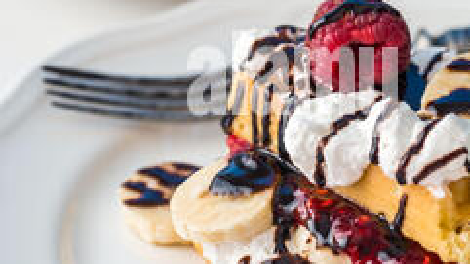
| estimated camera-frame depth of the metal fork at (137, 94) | 59.2 cm |
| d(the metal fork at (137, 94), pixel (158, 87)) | 0.7 cm |
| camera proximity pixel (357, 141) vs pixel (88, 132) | Pixel (357, 141) |
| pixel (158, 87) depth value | 59.5 cm |
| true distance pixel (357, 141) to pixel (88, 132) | 11.0 cm |
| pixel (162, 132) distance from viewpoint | 58.8 cm |
